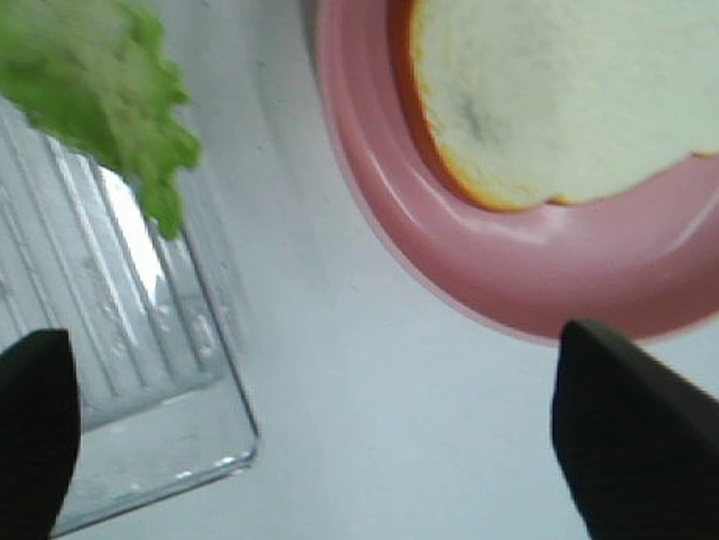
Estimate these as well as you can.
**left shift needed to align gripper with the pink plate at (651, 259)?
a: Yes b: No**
b

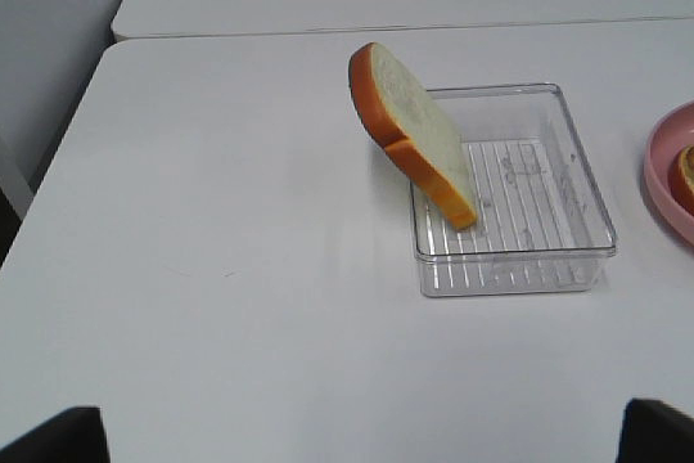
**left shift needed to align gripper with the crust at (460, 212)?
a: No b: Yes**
a

